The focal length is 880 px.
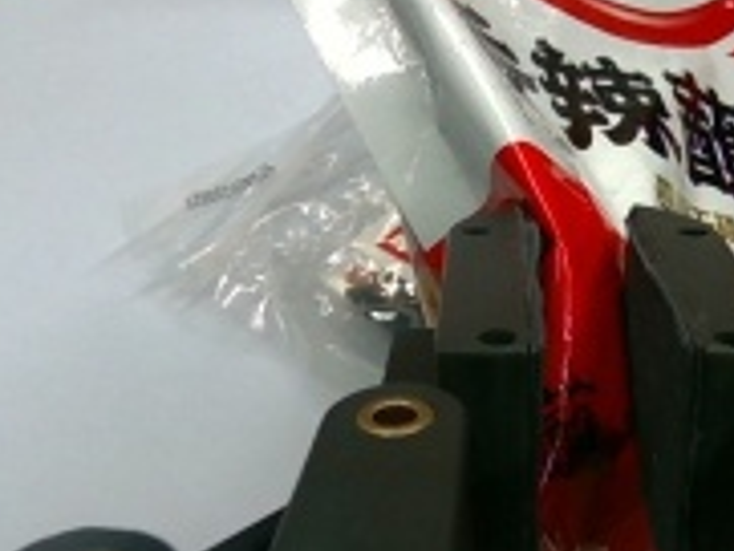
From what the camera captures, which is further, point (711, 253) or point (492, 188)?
point (492, 188)

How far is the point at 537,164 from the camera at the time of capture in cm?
12.6

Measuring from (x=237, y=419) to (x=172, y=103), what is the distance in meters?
0.17

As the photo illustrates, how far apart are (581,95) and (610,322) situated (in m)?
0.06

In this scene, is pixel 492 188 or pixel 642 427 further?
pixel 492 188

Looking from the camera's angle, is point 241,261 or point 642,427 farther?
point 241,261

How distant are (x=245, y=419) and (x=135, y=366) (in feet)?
0.14

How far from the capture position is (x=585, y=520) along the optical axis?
0.11 meters

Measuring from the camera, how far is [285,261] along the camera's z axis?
1.004ft

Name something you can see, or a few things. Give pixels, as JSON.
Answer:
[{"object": "red film", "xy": [715, 123]}]

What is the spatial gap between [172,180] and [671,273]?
0.937 ft

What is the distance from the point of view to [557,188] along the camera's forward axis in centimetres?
12.4

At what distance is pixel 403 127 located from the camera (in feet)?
0.49

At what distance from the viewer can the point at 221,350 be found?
295 mm

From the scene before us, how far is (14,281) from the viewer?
12.61 inches

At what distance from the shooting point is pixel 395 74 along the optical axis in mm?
155

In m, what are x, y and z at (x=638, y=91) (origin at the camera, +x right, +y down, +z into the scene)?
(0.050, -0.034, 0.159)

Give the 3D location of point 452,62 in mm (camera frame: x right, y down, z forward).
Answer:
(14, -34, 141)
